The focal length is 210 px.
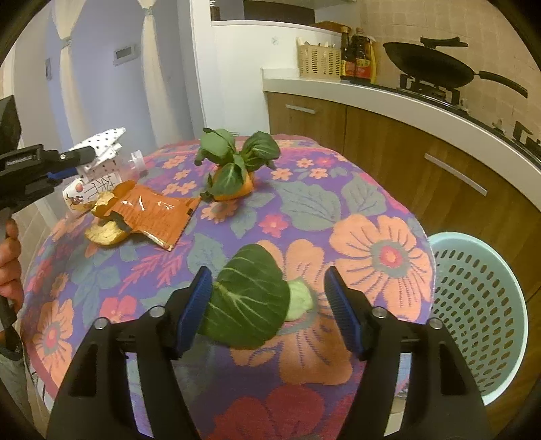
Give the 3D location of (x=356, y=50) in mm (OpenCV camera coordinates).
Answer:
(392, -761, 643)

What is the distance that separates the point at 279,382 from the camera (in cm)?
9.5

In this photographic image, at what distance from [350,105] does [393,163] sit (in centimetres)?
16.7

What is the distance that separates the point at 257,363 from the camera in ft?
0.35

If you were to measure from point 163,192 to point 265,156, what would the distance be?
0.17 metres

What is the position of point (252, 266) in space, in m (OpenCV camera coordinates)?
(-0.011, 0.029, 0.128)

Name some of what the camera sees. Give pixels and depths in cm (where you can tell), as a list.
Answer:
- pale stalk [300,300]: 13.8 cm
- peel [242,192]
- black wok [429,68]
- kitchen counter [423,108]: 25.4 cm
- floral tablecloth [372,257]: 15.7 cm
- orange wrapper [156,213]: 19.9 cm

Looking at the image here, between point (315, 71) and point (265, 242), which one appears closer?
point (265, 242)

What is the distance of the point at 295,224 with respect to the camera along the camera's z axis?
0.20 meters

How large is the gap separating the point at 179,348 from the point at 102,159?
0.677ft

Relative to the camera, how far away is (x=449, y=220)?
29.8cm

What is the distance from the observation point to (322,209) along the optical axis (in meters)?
0.21

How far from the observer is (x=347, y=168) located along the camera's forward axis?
0.895 feet

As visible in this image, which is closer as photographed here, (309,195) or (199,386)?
(199,386)

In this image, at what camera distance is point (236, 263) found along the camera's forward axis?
131mm

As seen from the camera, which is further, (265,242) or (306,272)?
(265,242)

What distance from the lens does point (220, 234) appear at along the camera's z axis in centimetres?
19.7

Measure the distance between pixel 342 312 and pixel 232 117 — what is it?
0.76 m
